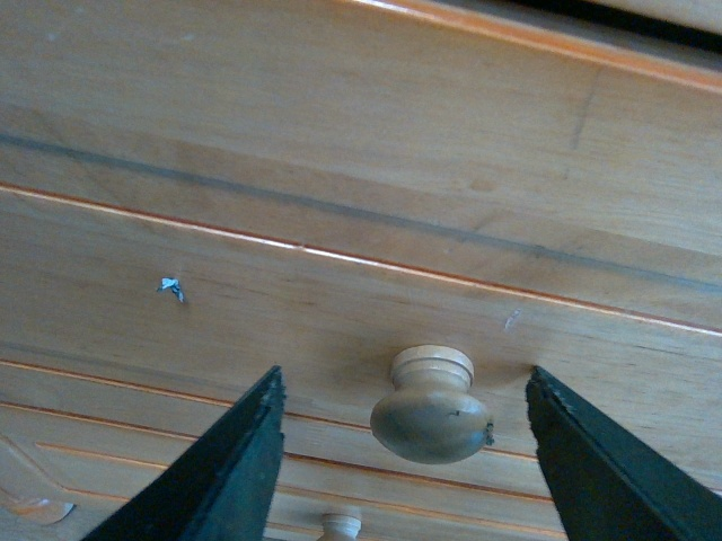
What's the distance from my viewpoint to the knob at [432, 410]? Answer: 87 millimeters
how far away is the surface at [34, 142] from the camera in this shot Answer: 70 millimeters
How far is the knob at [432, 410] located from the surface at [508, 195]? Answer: 43 millimeters
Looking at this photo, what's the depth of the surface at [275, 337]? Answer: 102 millimeters
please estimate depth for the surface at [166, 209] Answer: 78 millimeters
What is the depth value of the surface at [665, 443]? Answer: 121 millimeters
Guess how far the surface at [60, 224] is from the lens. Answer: 83 millimeters
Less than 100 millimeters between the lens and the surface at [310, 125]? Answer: yep
